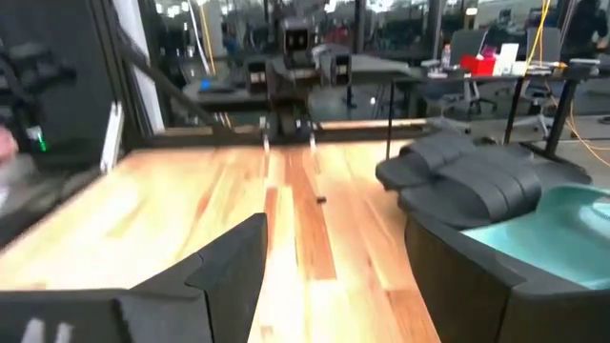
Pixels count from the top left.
1. So is the teal slide left of the fingers, or right of them?
Right
2. on the wrist cam picture how far up or down is the teal slide from where the fingers aim
Round it. Spell it out.
Down nine centimetres
